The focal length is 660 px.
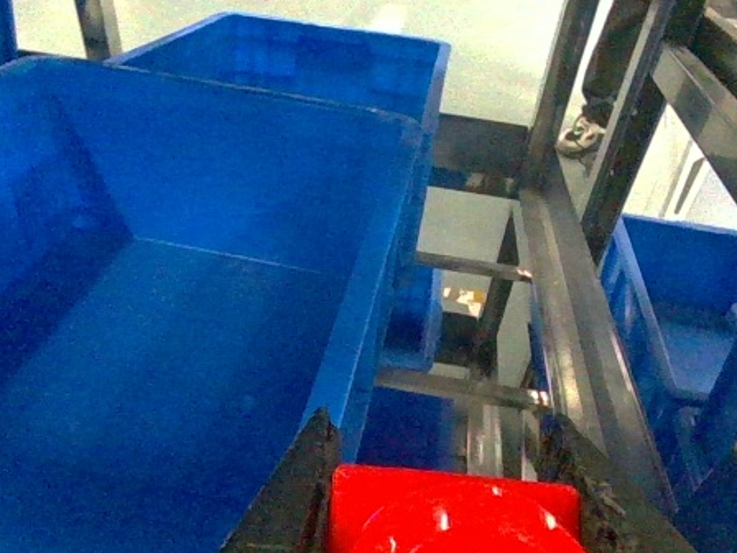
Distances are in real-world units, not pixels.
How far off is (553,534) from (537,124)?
2.959ft

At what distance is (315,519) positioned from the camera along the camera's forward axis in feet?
0.241

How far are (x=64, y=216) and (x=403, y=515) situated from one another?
604mm

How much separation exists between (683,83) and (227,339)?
0.560 metres

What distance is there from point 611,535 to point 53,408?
1.496ft

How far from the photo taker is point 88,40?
37.47 inches

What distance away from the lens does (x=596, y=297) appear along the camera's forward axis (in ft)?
2.047

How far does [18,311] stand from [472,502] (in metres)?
0.533

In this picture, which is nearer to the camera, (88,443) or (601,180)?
(88,443)

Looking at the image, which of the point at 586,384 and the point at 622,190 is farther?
the point at 622,190

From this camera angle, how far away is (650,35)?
31.67 inches

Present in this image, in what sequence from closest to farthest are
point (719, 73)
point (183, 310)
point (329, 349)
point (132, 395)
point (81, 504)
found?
1. point (329, 349)
2. point (81, 504)
3. point (132, 395)
4. point (183, 310)
5. point (719, 73)

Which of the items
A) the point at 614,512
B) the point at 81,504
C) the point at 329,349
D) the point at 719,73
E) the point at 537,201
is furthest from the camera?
the point at 537,201

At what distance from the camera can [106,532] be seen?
38.2 cm

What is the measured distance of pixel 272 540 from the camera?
70 mm

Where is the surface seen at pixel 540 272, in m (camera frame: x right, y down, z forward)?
(0.198, -0.004, 0.761)

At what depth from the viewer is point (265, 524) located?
0.236 feet

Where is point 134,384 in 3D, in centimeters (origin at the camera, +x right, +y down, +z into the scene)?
(-17.0, 7.9, 48.1)

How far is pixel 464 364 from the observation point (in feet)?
4.057

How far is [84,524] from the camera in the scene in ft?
1.263

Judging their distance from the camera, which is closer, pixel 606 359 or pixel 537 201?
pixel 606 359

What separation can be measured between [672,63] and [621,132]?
0.441ft

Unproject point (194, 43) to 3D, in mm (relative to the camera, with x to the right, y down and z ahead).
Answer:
(-214, -287, 817)
